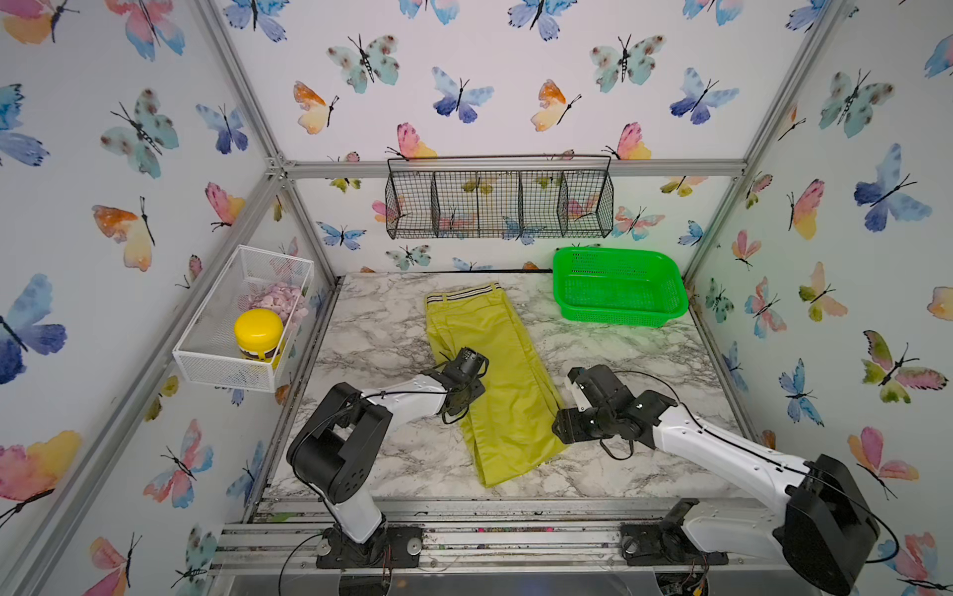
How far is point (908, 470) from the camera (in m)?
0.597
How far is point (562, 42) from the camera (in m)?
0.771
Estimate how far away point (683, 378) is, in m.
1.001
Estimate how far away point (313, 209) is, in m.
1.067
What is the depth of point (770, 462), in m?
0.461
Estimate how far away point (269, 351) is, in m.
0.659
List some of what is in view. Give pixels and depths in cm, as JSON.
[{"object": "pink item in basket", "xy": [285, 299], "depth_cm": 70.1}, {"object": "yellow lidded jar", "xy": [257, 332], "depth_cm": 64.3}]
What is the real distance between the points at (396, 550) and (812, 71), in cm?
129.3
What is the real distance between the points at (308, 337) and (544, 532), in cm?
85.1
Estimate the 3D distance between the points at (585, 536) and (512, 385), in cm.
37.0
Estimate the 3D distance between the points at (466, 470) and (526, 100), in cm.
86.1
